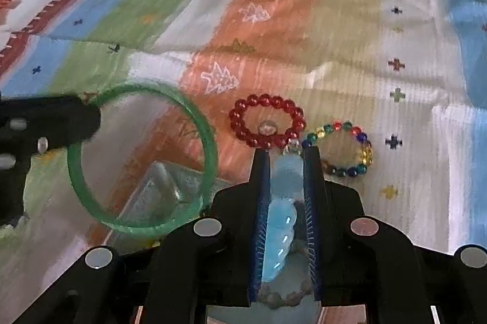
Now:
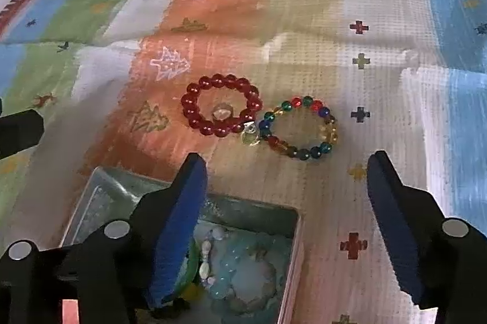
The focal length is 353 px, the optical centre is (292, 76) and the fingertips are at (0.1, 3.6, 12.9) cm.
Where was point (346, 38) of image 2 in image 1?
[385, 73]
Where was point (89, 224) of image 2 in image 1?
[137, 214]
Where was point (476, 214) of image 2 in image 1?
out of view
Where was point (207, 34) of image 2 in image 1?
[256, 56]
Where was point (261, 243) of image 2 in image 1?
[300, 245]
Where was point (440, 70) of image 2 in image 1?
[466, 109]
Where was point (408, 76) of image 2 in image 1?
[437, 113]
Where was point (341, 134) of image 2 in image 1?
[376, 158]
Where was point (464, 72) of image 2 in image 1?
out of view
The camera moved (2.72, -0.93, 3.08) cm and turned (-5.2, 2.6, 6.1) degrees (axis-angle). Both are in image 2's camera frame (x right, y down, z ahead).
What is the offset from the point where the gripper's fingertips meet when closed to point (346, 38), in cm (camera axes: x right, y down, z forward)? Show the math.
Same point in image 1: (385, 73)
Lens distortion: too large to triangulate
Estimated depth ≈ 35.4 cm
Right of the camera = (x - centre x) · depth / focal length = (346 - 292) · 35.4 / 353 = 5.4 cm
Down from the camera = (y - centre y) · depth / focal length = (38 - 76) · 35.4 / 353 = -3.8 cm
From the fingertips = (right, down, depth) - fingertips = (5.4, -3.8, 35.4) - (0.1, 3.6, 12.9) = (5.3, -7.4, 22.5) cm
Would closing now pinch that exact spot? no
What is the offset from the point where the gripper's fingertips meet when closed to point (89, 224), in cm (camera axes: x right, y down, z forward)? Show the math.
Same point in image 1: (137, 214)
Lens distortion: too large to triangulate
Estimated depth ≈ 18.9 cm
Right of the camera ≈ -13.4 cm
Down from the camera ≈ 9.8 cm
From the fingertips = (right, down, depth) - fingertips = (-13.4, 9.8, 18.9) - (0.1, 3.6, 12.9) = (-13.5, 6.2, 6.0) cm
Would closing now pinch that exact spot? no
